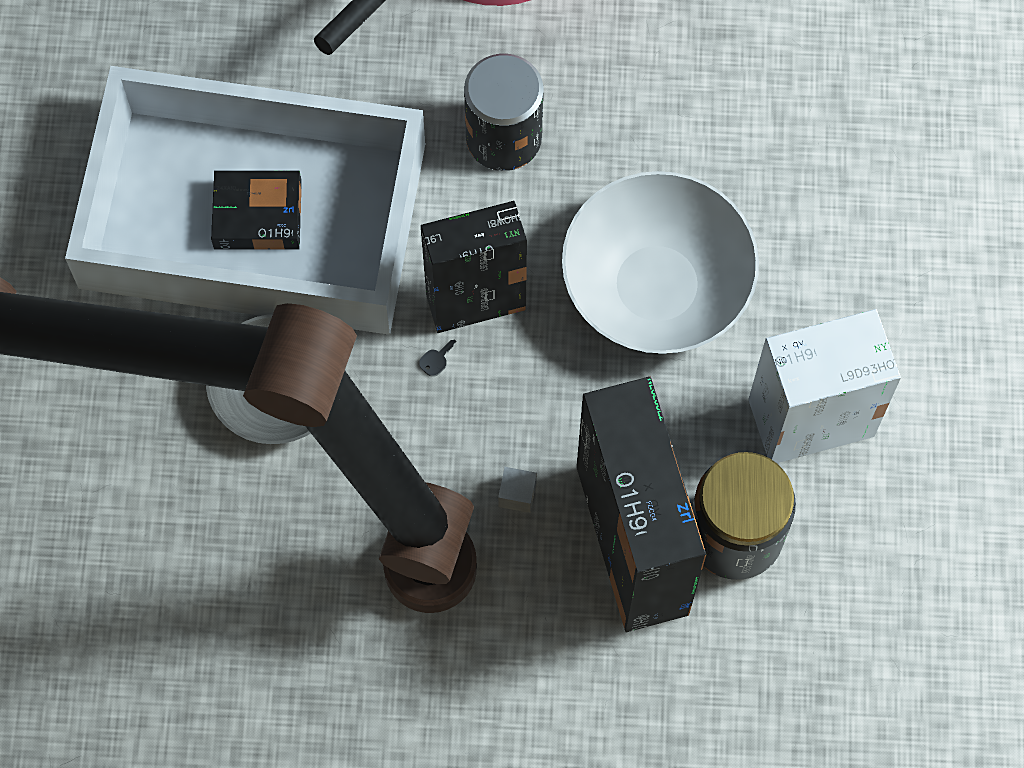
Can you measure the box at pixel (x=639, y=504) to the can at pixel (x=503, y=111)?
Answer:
Roughly 1.4 feet
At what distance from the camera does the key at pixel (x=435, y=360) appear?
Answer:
Roughly 7.5 feet
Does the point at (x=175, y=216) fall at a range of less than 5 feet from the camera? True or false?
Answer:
False
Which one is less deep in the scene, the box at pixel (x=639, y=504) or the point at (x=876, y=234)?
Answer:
The box at pixel (x=639, y=504)
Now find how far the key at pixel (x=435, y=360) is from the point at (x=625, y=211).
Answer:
Roughly 0.8 feet
